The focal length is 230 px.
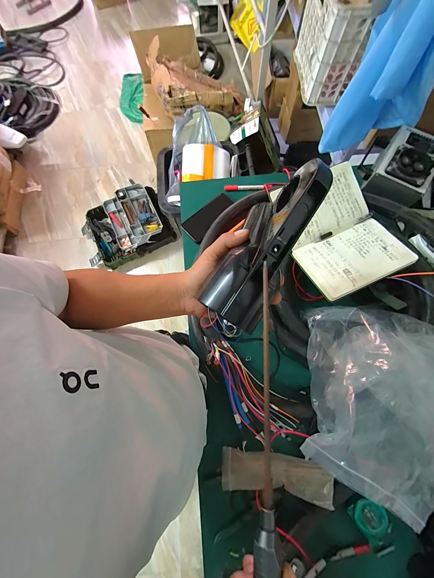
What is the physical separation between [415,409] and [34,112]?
2762 millimetres

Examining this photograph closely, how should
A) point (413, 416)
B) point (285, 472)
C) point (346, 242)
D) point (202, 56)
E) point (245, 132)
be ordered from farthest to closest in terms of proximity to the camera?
point (202, 56), point (245, 132), point (346, 242), point (285, 472), point (413, 416)

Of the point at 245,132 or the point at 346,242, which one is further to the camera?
the point at 245,132

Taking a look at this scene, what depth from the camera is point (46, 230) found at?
1608 mm

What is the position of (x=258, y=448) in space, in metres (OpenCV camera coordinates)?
(0.083, 0.322, 0.464)

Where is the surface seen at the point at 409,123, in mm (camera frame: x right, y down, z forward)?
(487, -417, 578)

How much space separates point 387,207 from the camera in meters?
0.564

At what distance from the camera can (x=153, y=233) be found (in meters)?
1.365

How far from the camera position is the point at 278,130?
5.250ft

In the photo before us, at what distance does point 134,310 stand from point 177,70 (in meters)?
1.706

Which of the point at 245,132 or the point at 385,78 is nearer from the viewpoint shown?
the point at 385,78

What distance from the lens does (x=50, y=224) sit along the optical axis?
5.327ft

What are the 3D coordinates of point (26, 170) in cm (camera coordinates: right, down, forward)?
(-142.7, -89.4, 172.1)

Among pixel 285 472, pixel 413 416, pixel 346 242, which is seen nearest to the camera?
pixel 413 416

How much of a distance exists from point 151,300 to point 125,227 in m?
1.256

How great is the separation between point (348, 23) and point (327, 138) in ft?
1.046

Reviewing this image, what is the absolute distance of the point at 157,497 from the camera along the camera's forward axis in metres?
0.223

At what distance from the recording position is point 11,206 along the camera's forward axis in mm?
1541

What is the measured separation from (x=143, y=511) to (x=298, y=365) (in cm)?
40.7

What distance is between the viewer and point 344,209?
0.531m

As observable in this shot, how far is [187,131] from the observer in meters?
1.064

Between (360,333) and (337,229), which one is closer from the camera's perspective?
(360,333)

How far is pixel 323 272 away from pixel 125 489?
46.9cm
